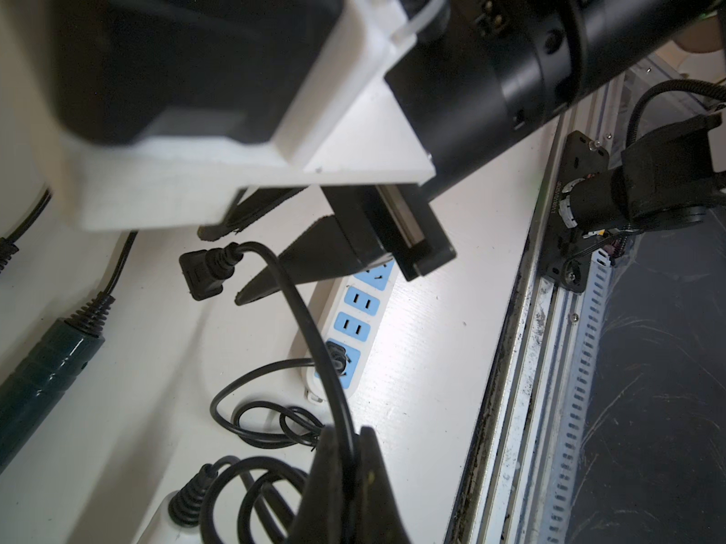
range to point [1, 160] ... 22.0 centimeters
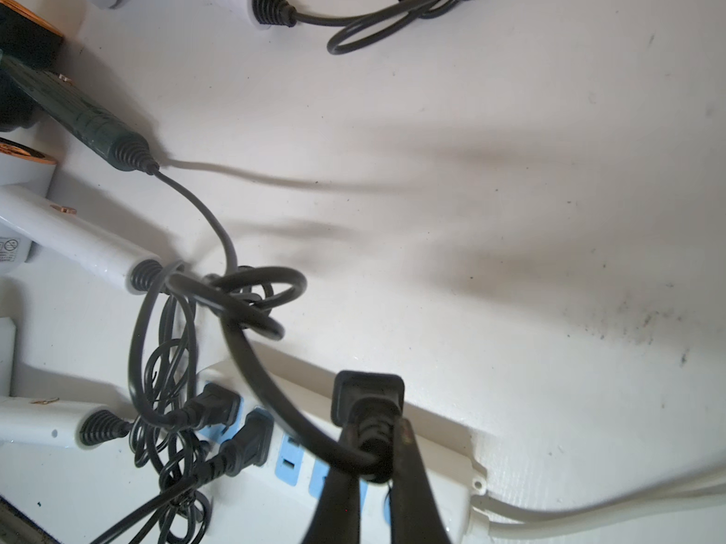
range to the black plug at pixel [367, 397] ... 10.0 centimeters
